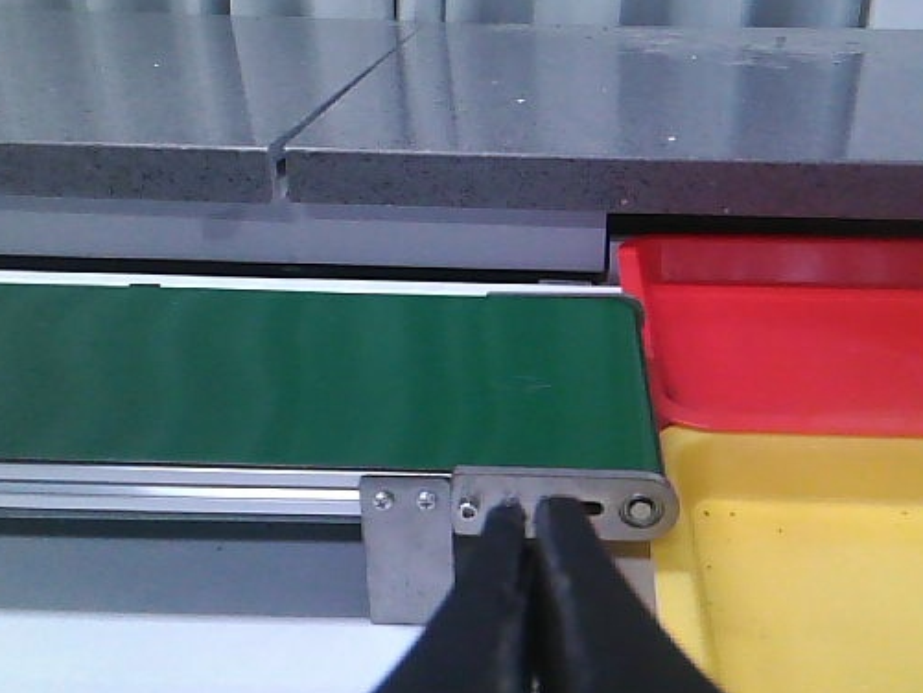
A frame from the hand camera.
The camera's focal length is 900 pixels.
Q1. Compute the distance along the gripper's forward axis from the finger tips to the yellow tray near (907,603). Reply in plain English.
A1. Along the tool axis, the yellow tray near (907,603) sits beyond the tool tip by 20.2 centimeters.

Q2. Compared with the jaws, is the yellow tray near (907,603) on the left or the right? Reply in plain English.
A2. Measured against the claw, the yellow tray near (907,603) lies right.

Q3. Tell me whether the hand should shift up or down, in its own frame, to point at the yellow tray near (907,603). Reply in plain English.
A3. For pointing at the yellow tray near (907,603), the required vertical shift in the gripper's own frame is down.

